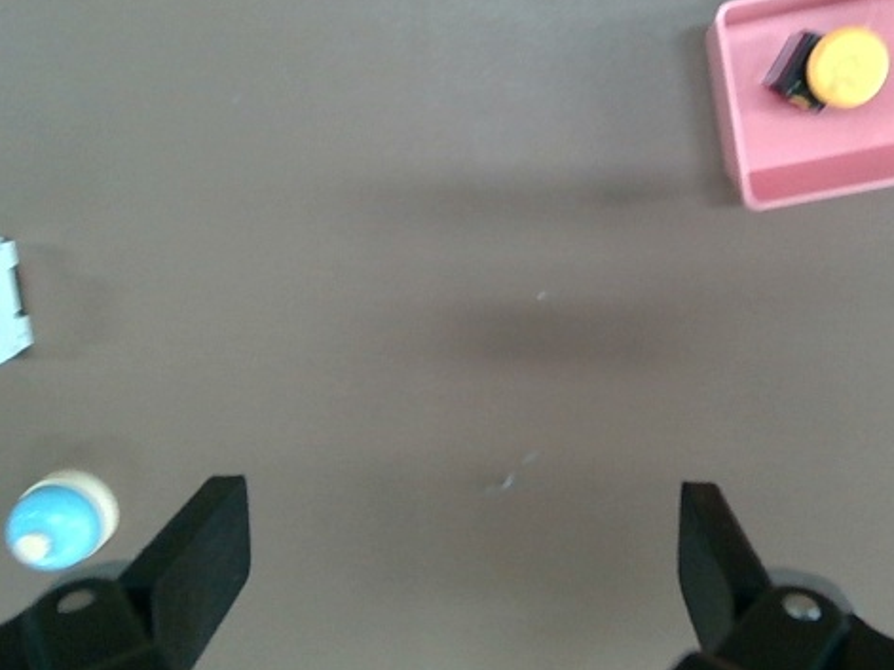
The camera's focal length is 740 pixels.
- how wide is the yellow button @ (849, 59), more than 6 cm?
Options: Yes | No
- No
